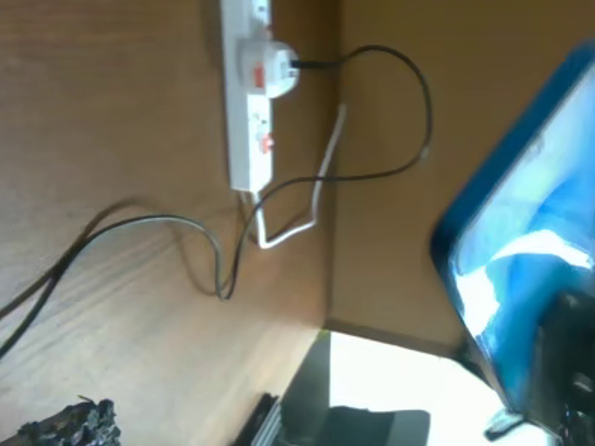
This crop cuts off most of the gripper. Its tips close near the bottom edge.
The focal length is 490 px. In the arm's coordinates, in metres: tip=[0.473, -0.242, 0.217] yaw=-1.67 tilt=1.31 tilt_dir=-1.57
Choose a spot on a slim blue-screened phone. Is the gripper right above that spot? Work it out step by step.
Slim blue-screened phone: at (517, 236)
Spot straight below the gripper: left of the picture
Offset right in the picture ~ 0.069 m
Offset up in the picture ~ 0.022 m
Picture right, in the arm's axes = (cos(yaw), sin(yaw)) = (cos(-1.67), sin(-1.67)) = (-0.099, -0.995)
Picture up, in the arm's axes = (-sin(yaw), cos(yaw)) = (0.995, -0.099)
Move = offset right * picture right + offset up * picture up = 0.069 * (-0.099, -0.995) + 0.022 * (0.995, -0.099) = (0.015, -0.071) m
New position = tip + move = (0.473, -0.242) + (0.015, -0.071) = (0.488, -0.313) m
Length of the move = sqrt(0.015**2 + (-0.071)**2) = 0.073 m
Lined up (within 0.02 m)? 0.073 >= 0.02, so no
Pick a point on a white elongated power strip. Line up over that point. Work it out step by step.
White elongated power strip: at (247, 137)
Spot straight below the gripper: left of the picture
Offset right in the picture ~ 0.390 m
Offset up in the picture ~ 0.008 m
Picture right, in the arm's axes = (cos(yaw), sin(yaw)) = (cos(-1.67), sin(-1.67)) = (-0.099, -0.995)
Picture up, in the arm's axes = (-sin(yaw), cos(yaw)) = (0.995, -0.099)
Move = offset right * picture right + offset up * picture up = 0.390 * (-0.099, -0.995) + 0.008 * (0.995, -0.099) = (-0.031, -0.389) m
New position = tip + move = (0.473, -0.242) + (-0.031, -0.389) = (0.442, -0.631) m
Length of the move = sqrt((-0.031)**2 + (-0.389)**2) = 0.390 m
Already lined up (within 0.02 m)? 0.390 >= 0.02, so no
